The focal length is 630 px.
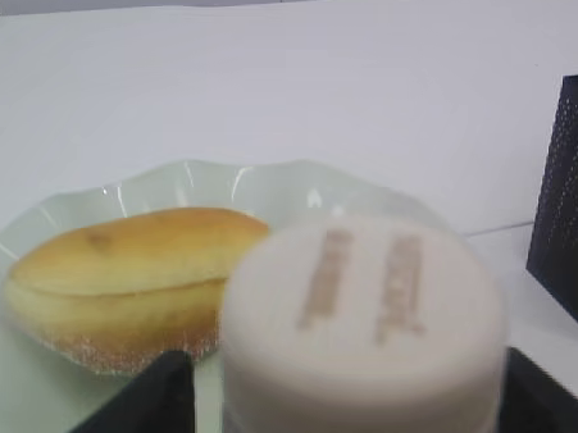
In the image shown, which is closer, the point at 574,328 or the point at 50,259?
the point at 50,259

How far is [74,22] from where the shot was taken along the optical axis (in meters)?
0.785

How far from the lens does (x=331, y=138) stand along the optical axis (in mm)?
493

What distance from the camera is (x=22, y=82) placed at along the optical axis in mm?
612

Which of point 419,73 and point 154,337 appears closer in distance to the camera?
point 154,337

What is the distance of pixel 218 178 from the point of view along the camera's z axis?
13.62 inches

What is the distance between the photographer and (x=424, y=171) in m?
0.444

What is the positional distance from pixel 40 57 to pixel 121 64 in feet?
0.299

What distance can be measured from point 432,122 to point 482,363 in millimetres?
472

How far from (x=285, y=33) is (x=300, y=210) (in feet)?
1.488

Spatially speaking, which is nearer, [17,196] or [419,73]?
[17,196]

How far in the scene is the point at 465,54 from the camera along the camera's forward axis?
66.3 cm

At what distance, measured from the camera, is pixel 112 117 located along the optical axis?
53.6cm

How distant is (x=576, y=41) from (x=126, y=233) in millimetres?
612

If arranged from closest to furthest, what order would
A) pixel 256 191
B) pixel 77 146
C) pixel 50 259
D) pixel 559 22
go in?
pixel 50 259
pixel 256 191
pixel 77 146
pixel 559 22

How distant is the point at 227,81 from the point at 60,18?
0.318 m

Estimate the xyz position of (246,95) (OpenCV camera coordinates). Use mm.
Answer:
(-38, -109, 575)

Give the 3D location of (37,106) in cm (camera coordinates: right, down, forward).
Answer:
(-21.4, -9.3, 55.9)

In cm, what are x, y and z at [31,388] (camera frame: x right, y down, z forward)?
(-9.7, 6.5, 24.5)

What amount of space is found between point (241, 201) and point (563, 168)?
0.164 m

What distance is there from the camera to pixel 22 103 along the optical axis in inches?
22.37

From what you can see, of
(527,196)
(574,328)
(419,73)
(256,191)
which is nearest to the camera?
(574,328)

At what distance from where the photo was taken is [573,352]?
0.286 meters
